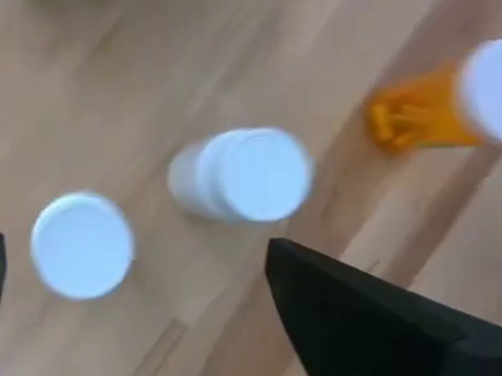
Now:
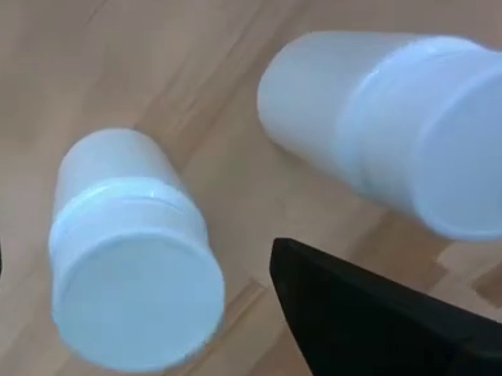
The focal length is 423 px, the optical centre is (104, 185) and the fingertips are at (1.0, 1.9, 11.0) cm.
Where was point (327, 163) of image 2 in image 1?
[204, 210]
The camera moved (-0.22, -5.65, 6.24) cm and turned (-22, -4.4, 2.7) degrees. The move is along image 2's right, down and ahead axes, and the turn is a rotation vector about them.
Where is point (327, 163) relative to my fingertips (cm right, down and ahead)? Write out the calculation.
Match in image 1: (204, 210)
Lens distortion: small
Corrected for the turn = (204, 210) rotated by (22, 4.4, -2.7) degrees = (243, 35)
Shift in y = 35 − 163 = -128 px
Pixels from centre = 35 − 185 = -150 px
Depth = (focal length × move down − pixels from centre × move ahead) ÷ shift = (423 × (-5.65) − (-150) × 6.24) ÷ (-128) = (-2389.95 − (-936)) ÷ (-128) = -1453.95 ÷ (-128) = 11.4 cm
Right of the camera = (x − centre x) × depth ÷ focal length = (327 − 104) × 11.4 ÷ 423 = 6.0 cm
Down from the camera = (y − centre y) × depth ÷ focal length = (163 − 185) × 11.4 ÷ 423 = -0.6 cm
From the fingertips = (right, down, depth) − fingertips = (6.0, -0.6, 11.4) − (1.0, 1.9, 11.0) = (5.0, -2.5, 0.4) cm
Between the fingers? no
